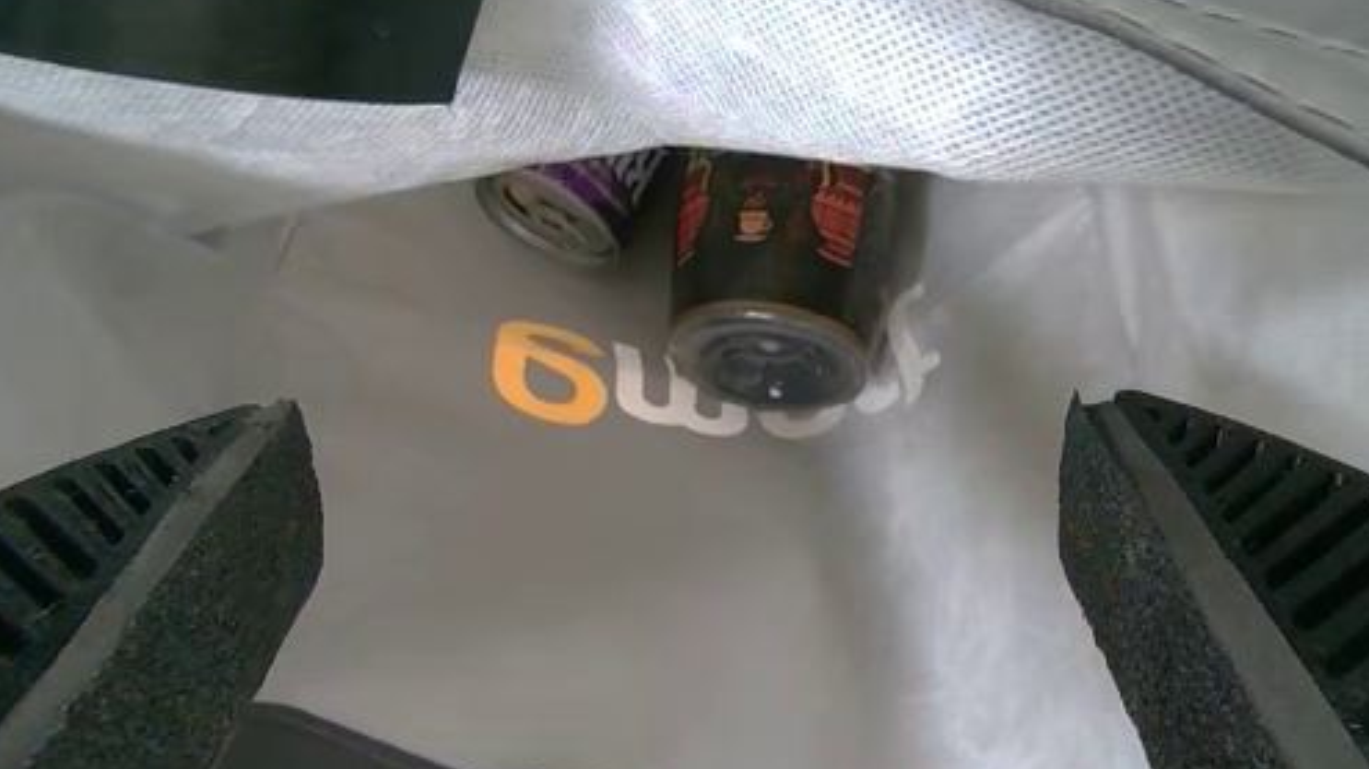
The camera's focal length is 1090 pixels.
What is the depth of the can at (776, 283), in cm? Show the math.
Actual size ≈ 6.3 cm
Opposite edges: (674, 273), (886, 294)
Apparent size = √((886 - 674)² + (294 - 273)²) = 213 px
Distance from the camera = focal length × actual size / apparent size = 1090 × 6.3 / 213 = 32.2 cm
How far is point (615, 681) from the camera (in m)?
0.23
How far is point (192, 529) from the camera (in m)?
0.09
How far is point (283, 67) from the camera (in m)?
0.12
